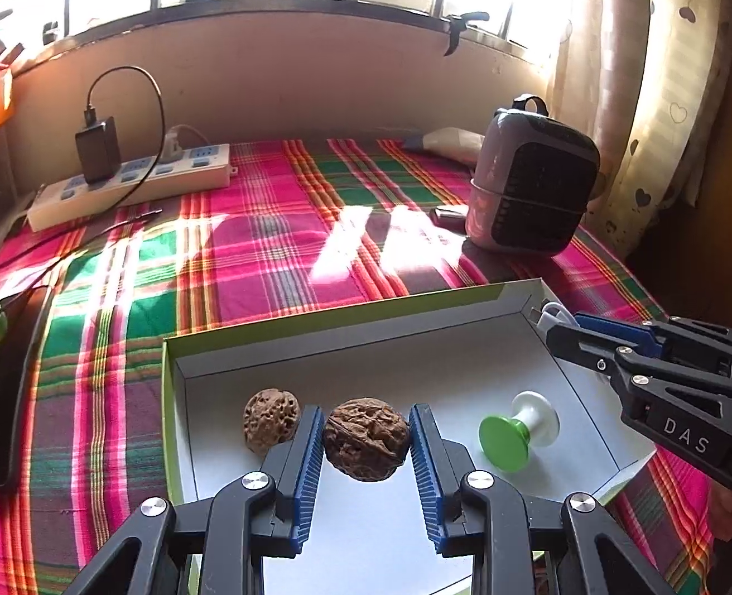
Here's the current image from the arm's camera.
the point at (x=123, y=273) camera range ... 219 millimetres.
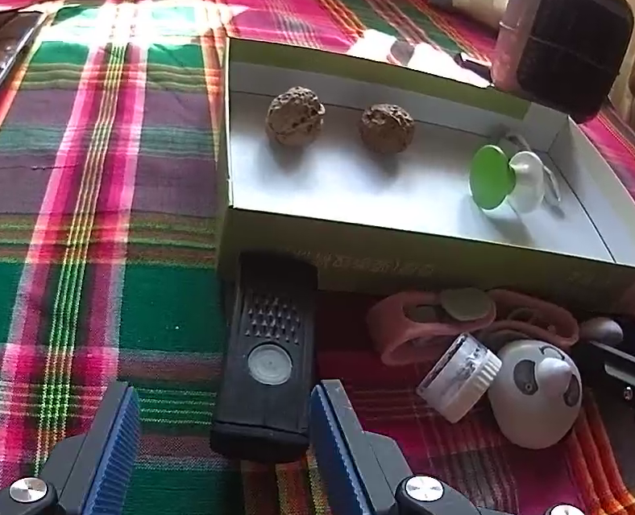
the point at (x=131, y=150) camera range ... 218 millimetres.
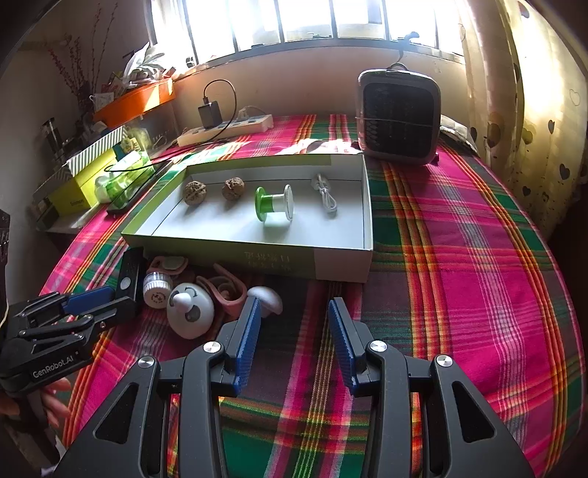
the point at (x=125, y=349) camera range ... 139 millimetres.
